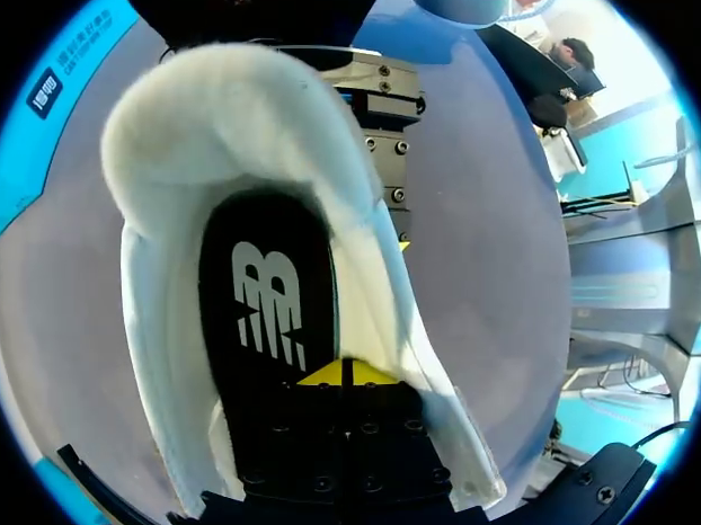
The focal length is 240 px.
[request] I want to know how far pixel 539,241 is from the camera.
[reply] That's 20.4cm.
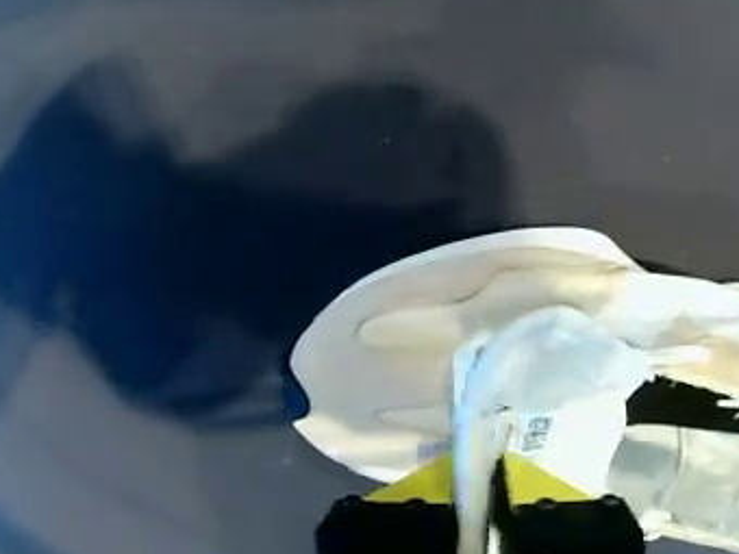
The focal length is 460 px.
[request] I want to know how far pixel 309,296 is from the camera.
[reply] That's 20.5cm.
